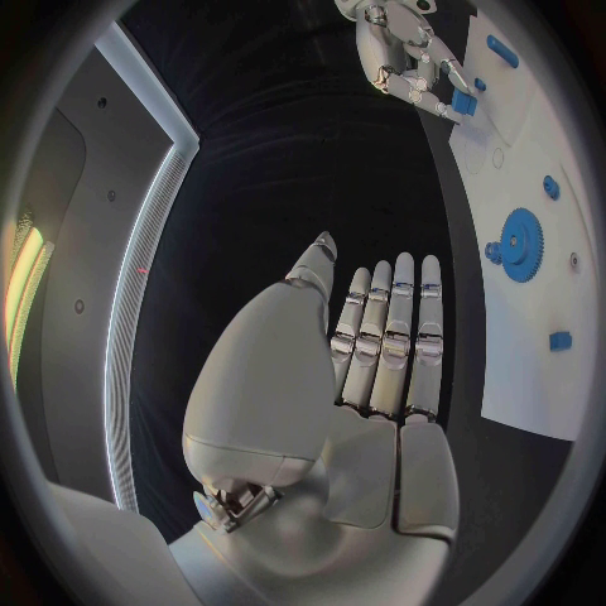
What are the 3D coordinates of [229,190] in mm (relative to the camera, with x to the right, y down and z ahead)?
(-425, -513, 826)

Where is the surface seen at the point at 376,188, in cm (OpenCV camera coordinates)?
(28.5, -37.3, 59.8)

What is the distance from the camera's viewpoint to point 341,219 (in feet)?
2.024

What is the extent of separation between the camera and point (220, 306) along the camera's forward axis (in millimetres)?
688

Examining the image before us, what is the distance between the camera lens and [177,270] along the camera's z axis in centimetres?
81.0

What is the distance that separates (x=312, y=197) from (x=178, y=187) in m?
1.112

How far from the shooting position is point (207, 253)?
76.8 centimetres

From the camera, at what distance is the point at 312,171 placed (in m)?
0.698

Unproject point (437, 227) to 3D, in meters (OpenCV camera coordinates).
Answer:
(0.487, -0.228, 0.504)

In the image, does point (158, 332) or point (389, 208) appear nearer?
point (389, 208)

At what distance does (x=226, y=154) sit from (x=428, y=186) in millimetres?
1186

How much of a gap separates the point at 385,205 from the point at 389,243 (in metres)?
0.134

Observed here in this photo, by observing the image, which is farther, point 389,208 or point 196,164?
point 196,164

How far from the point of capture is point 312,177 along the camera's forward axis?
691 mm

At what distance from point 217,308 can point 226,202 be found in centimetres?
47.0

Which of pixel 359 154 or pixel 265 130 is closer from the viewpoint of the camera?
pixel 359 154

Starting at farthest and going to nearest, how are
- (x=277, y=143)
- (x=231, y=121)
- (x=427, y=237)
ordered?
(x=231, y=121)
(x=277, y=143)
(x=427, y=237)

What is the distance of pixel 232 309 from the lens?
0.669 m

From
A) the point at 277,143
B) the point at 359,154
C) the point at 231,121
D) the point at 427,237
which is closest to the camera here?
the point at 427,237

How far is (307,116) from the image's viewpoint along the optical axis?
0.791m

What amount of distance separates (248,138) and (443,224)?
3.844 ft

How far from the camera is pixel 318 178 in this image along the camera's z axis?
68.0 centimetres

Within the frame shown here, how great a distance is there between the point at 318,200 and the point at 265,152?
0.471 m
